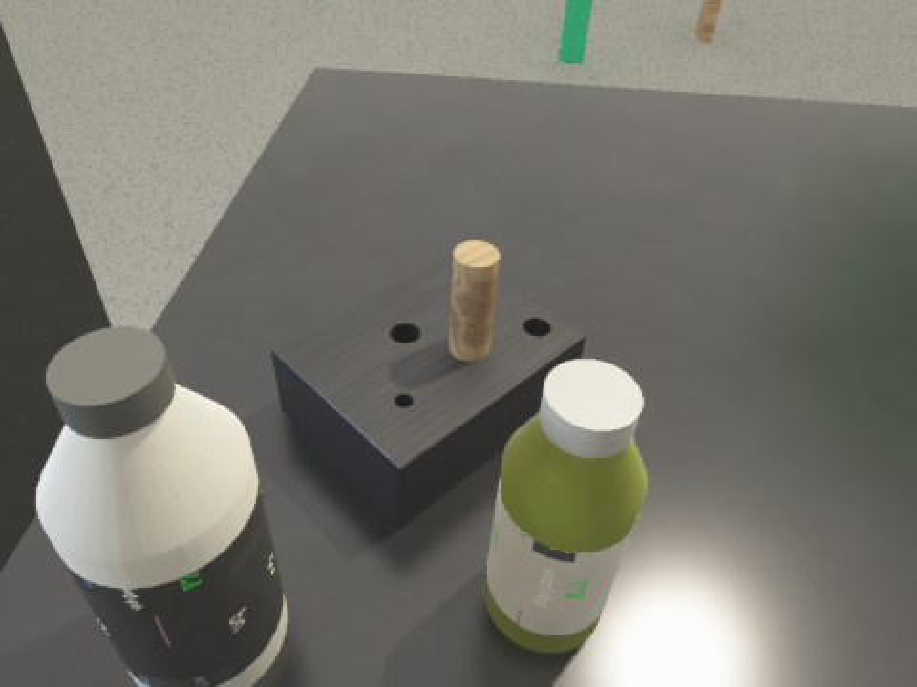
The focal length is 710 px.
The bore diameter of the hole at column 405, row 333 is 1.6 centimeters.
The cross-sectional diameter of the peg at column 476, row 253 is 2.0 centimeters.
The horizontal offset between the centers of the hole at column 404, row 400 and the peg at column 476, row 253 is 4.8 centimeters.
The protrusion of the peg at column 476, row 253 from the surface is 5.6 centimeters.
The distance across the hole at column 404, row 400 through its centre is 0.9 centimeters.
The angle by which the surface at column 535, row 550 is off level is 90°.
